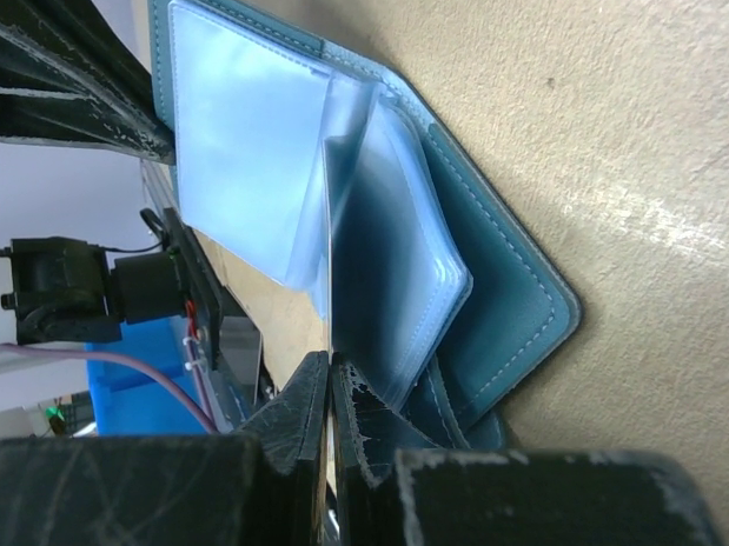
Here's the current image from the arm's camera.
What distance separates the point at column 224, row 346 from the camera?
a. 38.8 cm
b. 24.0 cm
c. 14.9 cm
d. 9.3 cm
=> a. 38.8 cm
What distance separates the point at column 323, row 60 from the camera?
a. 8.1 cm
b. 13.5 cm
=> b. 13.5 cm
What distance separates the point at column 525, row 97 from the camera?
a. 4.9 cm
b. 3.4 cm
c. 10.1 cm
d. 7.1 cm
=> c. 10.1 cm
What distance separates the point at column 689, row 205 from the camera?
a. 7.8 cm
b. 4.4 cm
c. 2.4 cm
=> a. 7.8 cm
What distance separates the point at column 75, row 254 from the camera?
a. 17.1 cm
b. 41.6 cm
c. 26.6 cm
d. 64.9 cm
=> b. 41.6 cm
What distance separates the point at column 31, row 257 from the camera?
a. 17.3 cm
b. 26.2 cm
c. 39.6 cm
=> c. 39.6 cm
